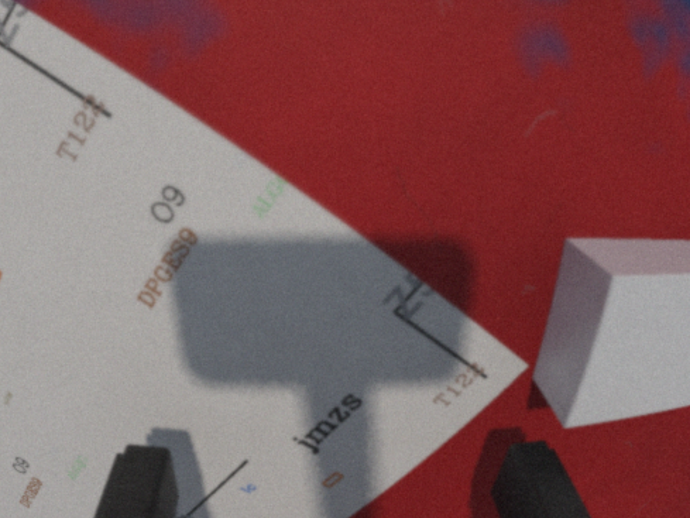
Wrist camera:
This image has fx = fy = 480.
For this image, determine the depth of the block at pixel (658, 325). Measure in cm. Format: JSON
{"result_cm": 7.7}
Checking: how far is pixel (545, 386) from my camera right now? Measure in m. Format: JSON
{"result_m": 0.095}
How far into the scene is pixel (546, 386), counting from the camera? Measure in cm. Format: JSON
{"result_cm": 9.4}
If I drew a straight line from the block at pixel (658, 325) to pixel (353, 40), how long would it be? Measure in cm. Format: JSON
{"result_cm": 7.4}
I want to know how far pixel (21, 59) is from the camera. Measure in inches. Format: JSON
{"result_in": 2.6}
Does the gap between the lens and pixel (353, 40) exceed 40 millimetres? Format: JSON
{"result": true}
